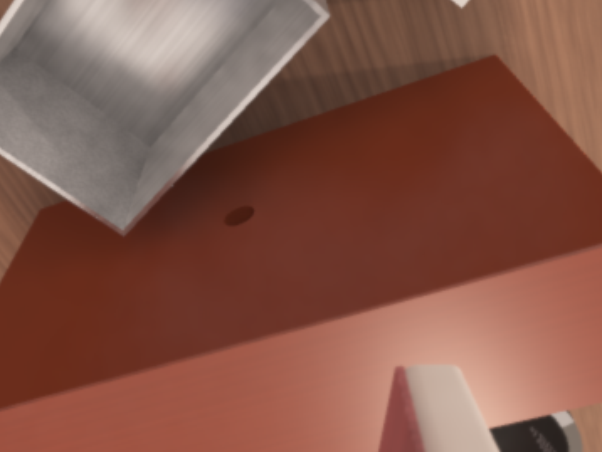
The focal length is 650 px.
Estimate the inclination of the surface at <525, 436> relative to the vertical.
23°

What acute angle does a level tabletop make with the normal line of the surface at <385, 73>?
90°

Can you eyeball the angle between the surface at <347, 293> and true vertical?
0°

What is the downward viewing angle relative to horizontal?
56°

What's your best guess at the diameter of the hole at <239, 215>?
0.9cm

